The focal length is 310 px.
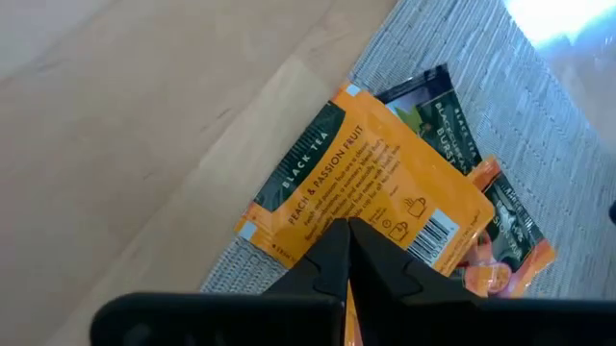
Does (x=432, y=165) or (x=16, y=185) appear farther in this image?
(x=432, y=165)

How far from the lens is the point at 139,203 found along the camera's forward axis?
0.086 meters

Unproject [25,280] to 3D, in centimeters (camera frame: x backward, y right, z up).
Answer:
(-7.4, -6.8, -2.5)

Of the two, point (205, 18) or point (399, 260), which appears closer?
point (399, 260)

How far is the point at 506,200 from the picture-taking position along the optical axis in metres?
0.138

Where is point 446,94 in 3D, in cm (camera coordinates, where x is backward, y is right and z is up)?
(-13.6, 6.0, 3.6)

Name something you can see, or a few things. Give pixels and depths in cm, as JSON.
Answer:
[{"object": "table", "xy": [144, 114], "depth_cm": 8.9}, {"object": "dark sachet", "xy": [443, 106], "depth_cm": 13.4}, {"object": "orange sachet", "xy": [366, 183], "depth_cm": 10.5}]

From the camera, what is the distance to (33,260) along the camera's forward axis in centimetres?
7.5

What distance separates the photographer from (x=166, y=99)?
3.62 inches

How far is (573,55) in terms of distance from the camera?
22.1 cm

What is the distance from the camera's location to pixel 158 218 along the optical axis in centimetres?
8.8

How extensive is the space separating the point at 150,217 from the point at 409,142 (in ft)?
0.283

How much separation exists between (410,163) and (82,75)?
10.2 centimetres

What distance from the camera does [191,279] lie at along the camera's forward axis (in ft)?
0.297

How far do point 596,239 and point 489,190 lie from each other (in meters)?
0.145

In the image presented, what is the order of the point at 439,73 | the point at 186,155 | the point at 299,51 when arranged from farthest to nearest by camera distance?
1. the point at 439,73
2. the point at 299,51
3. the point at 186,155

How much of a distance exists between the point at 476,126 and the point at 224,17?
0.429 feet

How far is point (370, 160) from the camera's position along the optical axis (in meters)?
0.106
